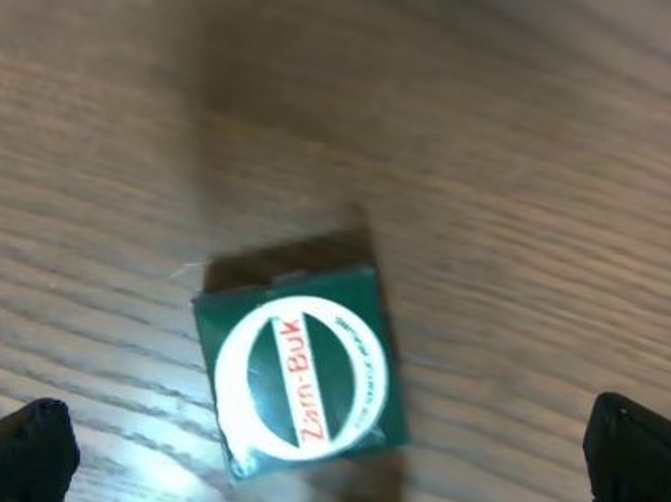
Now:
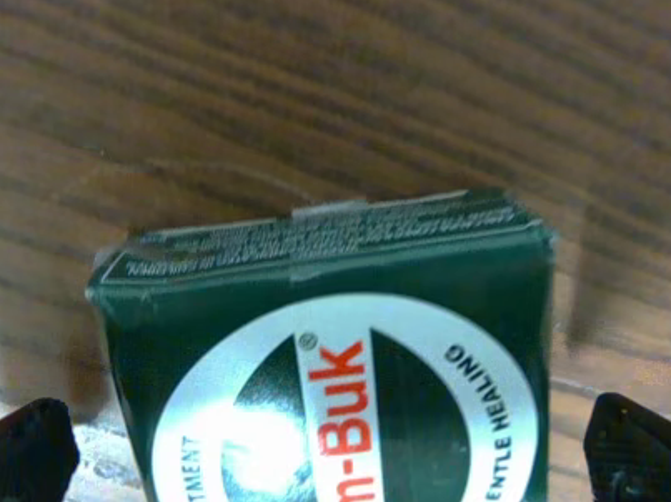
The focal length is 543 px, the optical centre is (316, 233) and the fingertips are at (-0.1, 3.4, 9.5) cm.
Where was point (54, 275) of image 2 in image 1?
[168, 317]
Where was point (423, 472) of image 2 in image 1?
[334, 380]
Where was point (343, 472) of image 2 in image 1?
[299, 381]
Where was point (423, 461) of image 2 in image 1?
[333, 374]
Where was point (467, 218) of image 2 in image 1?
[342, 269]
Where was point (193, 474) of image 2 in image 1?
[233, 382]
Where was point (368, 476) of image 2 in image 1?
[309, 383]
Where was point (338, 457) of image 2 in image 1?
[296, 373]
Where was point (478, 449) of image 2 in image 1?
[357, 366]
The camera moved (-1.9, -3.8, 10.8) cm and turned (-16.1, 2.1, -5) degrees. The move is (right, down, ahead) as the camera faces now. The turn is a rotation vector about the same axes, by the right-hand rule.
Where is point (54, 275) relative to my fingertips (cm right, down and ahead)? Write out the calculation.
In image 1: (168, 317)
Lens distortion: small
Without the rotation = (168, 317) rotated by (16.1, -2.1, 5) degrees = (146, 149)
Shift in y = 149 − 275 = -126 px
Pixels from centre = 149 − 233 = -84 px
Depth = (focal length × move down − pixels from centre × move ahead) / shift = (543 × (-3.8) − (-84) × 10.8) / (-126) = (-2063.4 − (-907.2)) / (-126) = -1156.2 / (-126) = 9.2 cm
Right of the camera = (x − centre x) × depth / focal length = (54 − 316) × 9.2 / 543 = -4.4 cm
Down from the camera = (y − centre y) × depth / focal length = (275 − 233) × 9.2 / 543 = 0.7 cm
From the fingertips = (right, down, depth) − fingertips = (-4.4, 0.7, 9.2) − (-0.1, 3.4, 9.5) = (-4.3, -2.7, -0.3) cm
Would the fingertips close on that exact spot? no
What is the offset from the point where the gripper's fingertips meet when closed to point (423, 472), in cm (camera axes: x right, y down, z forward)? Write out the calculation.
In image 1: (334, 380)
Lens distortion: small
Without the rotation = (334, 380) rotated by (16.1, -2.1, 5) degrees = (308, 224)
Shift in y = 224 − 472 = -248 px
Pixels from centre = 224 − 233 = -9 px
Depth = (focal length × move down − pixels from centre × move ahead) / shift = (543 × (-3.8) − (-9) × 10.8) / (-248) = (-2063.4 − (-97.2)) / (-248) = -1966.2 / (-248) = 7.9 cm
Right of the camera = (x − centre x) × depth / focal length = (423 − 316) × 7.9 / 543 = 1.6 cm
Down from the camera = (y − centre y) × depth / focal length = (472 − 233) × 7.9 / 543 = 3.5 cm
From the fingertips = (right, down, depth) − fingertips = (1.6, 3.5, 7.9) − (-0.1, 3.4, 9.5) = (1.7, 0.1, -1.6) cm
Would the fingertips close on that exact spot? yes
